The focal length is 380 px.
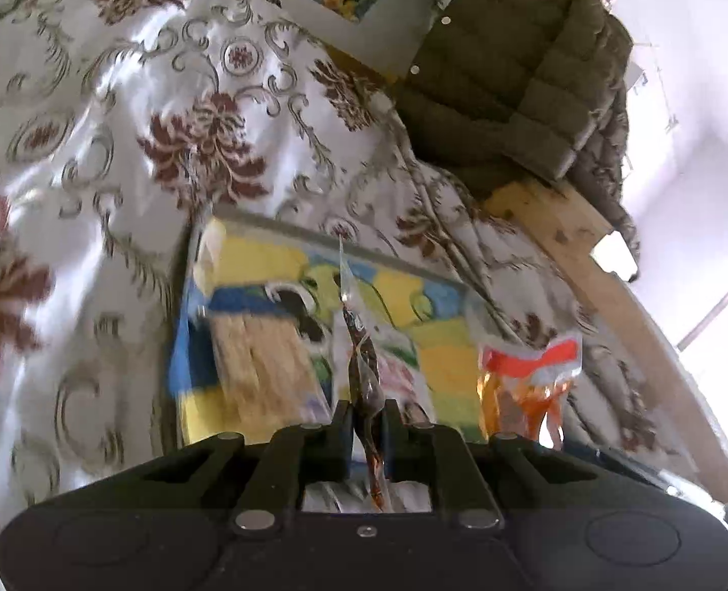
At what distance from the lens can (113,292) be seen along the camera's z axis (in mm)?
230

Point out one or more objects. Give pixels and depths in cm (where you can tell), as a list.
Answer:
- shallow tray [282, 225]: 37.2 cm
- orange bag [525, 390]
- beige cracker packet [257, 359]: 24.4 cm

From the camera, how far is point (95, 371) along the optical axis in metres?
0.185

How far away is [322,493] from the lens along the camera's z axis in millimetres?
217

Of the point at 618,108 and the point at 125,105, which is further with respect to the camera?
the point at 618,108

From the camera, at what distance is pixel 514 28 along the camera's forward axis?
1.885 feet

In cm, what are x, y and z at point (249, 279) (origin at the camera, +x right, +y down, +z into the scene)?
(-10.2, -1.5, 32.9)

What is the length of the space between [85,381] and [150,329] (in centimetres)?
6.4

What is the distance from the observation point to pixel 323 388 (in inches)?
11.28

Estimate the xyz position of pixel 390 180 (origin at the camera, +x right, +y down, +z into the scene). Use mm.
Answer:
(43, -187, 600)

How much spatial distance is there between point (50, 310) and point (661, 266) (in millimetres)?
3010

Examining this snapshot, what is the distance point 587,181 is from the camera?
0.691 m

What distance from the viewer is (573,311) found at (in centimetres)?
51.6

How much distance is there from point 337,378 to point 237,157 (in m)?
0.269

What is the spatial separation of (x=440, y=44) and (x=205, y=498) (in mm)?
846

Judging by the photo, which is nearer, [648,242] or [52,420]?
[52,420]

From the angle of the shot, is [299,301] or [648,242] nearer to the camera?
[299,301]

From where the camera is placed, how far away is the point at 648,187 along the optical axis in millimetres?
2064
